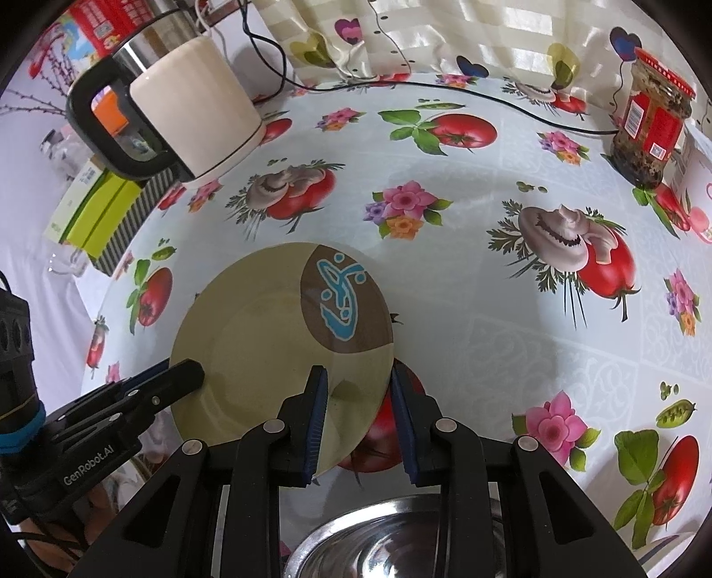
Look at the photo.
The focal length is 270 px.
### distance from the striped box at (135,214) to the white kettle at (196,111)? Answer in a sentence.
The distance separating the striped box at (135,214) and the white kettle at (196,111) is roughly 20.8 centimetres.

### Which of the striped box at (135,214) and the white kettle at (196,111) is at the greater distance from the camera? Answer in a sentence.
Comparing the white kettle at (196,111) and the striped box at (135,214), the more distant object is the striped box.

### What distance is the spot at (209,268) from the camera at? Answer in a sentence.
Measured from the camera, the spot at (209,268) is 21.7 centimetres away.

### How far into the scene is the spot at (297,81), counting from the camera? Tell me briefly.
The depth of the spot at (297,81) is 32.2 centimetres.

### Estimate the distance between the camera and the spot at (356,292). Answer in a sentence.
Looking through the camera, the spot at (356,292) is about 14.5 centimetres away.

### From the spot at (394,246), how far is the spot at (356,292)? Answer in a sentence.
As the crow flies, the spot at (394,246) to the spot at (356,292) is 4.8 centimetres.

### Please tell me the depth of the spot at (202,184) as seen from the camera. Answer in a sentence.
From the viewpoint of this photo, the spot at (202,184) is 28.6 centimetres away.

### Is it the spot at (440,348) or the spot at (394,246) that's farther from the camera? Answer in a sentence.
Out of the spot at (440,348) and the spot at (394,246), the one further from the camera is the spot at (394,246).

